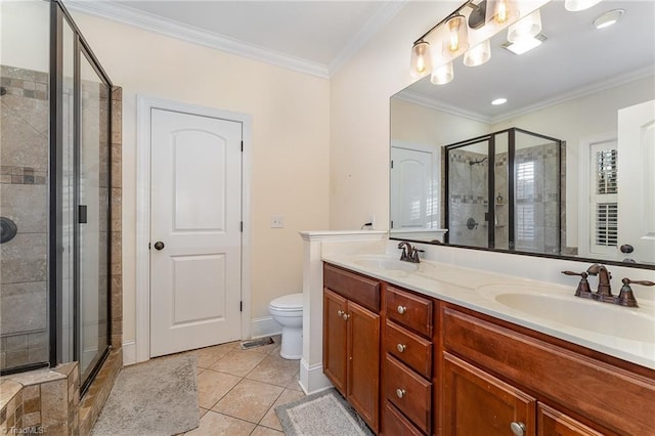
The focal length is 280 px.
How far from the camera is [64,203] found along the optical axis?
148 centimetres

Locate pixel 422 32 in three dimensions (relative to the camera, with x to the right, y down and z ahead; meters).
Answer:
(0.60, -1.18, 1.77)

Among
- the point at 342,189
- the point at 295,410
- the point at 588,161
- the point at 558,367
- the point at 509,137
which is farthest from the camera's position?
the point at 342,189

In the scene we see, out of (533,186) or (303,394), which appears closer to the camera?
(533,186)

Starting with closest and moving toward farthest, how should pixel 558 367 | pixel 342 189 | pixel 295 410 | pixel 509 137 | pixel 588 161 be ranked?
pixel 558 367, pixel 588 161, pixel 509 137, pixel 295 410, pixel 342 189

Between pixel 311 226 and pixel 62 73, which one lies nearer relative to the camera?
pixel 62 73

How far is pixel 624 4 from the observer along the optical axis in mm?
979

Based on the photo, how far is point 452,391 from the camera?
0.93m

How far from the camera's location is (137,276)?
2.16m

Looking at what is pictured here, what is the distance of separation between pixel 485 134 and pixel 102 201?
2.53 meters

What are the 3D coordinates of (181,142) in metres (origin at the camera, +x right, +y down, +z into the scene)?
(-1.21, -0.62, 2.30)

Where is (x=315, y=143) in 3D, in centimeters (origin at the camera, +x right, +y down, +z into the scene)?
(-12, -76, 286)

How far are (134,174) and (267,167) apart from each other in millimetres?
1052

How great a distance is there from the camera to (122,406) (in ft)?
5.39

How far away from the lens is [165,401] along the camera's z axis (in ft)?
5.53

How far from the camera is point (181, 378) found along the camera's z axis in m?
1.93

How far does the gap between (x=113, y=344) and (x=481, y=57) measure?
305 centimetres

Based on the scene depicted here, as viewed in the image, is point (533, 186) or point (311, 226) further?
point (311, 226)

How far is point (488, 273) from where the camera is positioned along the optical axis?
4.42ft

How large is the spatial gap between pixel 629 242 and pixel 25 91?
2983 millimetres

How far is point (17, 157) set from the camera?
1.63 meters

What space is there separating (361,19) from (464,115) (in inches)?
48.9

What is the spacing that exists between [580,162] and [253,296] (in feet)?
7.98
